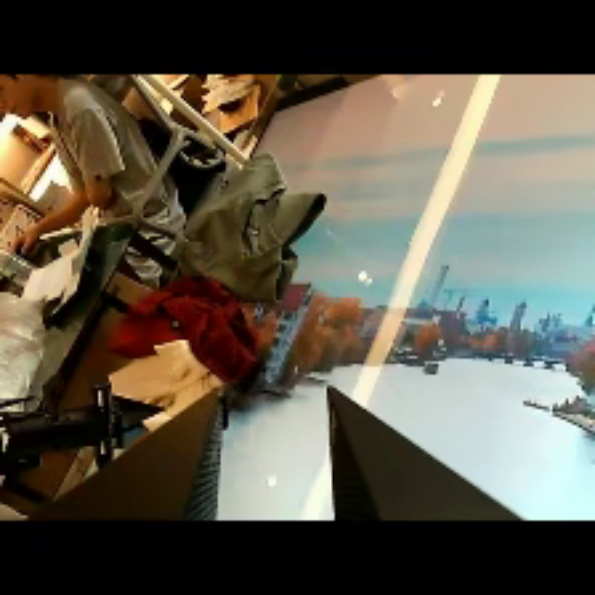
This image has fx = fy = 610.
Question: distance camera pixel x=248, y=367
[inches] Roughly is fine. Tell me briefly.
Answer: 32 inches or so.

Question: Determine whether pixel x=94, y=181 or pixel x=394, y=269 is closer to the camera. Answer in a sentence.
Answer: Pretty sure it's pixel x=394, y=269.

Question: Distance between pixel x=248, y=367 and pixel x=94, y=181 please
[inches] Roughly is fine. Tell me briefly.
Answer: Roughly 43 inches in a straight line.

Question: Tell me the distance from the viewpoint to pixel x=173, y=471. [inches] Roughly is fine. Answer in a sentence.
Answer: It's roughly 5 inches from the lens.

Question: Please report the distance between the lens and pixel x=391, y=280. [inches] Roughly is fine. Tell me briefly.
Answer: Somewhere near 30 inches.

